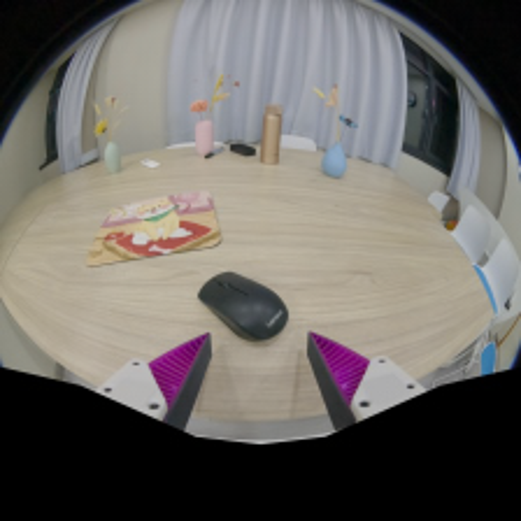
true width of the dark mouse ... 58 mm
